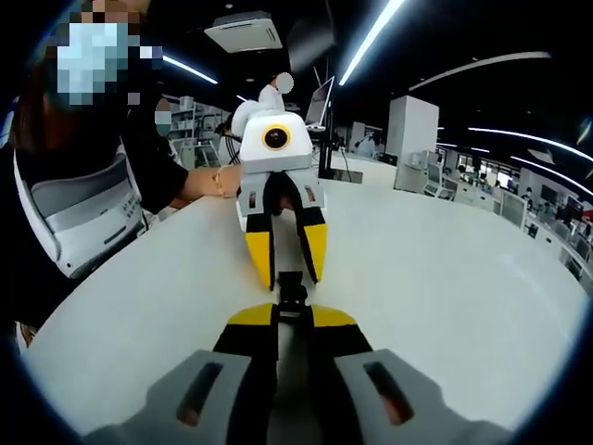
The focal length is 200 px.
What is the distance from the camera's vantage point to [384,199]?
470 millimetres

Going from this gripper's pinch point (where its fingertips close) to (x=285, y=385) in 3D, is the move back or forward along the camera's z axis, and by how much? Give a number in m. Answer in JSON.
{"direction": "back", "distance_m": 0.050}

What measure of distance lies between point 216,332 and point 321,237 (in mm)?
113

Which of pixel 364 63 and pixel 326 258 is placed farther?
pixel 364 63

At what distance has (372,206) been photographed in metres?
0.398

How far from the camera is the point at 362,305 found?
140 millimetres

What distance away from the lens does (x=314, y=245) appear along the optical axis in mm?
165

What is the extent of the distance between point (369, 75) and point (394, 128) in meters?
1.542

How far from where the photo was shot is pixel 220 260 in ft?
0.583

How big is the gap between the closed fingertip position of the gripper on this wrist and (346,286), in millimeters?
46

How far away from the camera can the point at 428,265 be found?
0.637 feet

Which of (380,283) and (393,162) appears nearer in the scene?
(380,283)

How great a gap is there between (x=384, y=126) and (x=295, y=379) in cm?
587.9

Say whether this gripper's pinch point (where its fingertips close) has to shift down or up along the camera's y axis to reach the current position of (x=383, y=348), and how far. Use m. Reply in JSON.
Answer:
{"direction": "down", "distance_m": 0.029}

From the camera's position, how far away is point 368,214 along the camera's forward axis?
0.342 meters

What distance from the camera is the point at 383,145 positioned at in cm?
465.8

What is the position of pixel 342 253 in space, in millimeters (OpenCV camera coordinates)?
(52, 36, 212)

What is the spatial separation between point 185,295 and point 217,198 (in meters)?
0.248

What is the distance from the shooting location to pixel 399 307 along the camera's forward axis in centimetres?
13.6

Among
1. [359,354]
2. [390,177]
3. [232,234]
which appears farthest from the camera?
[390,177]

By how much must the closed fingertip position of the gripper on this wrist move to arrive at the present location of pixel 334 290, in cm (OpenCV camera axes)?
(2.1, 0.3, 2.8)

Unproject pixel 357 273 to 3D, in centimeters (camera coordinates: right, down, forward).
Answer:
(6.0, 5.0, 18.0)

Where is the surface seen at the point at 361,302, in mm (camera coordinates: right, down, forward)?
(54, 66, 142)

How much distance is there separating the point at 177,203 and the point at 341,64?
4.476 meters

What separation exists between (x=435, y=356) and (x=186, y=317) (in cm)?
17.8

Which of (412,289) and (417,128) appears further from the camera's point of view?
(417,128)

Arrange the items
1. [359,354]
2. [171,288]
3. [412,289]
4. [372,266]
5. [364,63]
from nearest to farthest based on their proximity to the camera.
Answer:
[359,354], [171,288], [412,289], [372,266], [364,63]
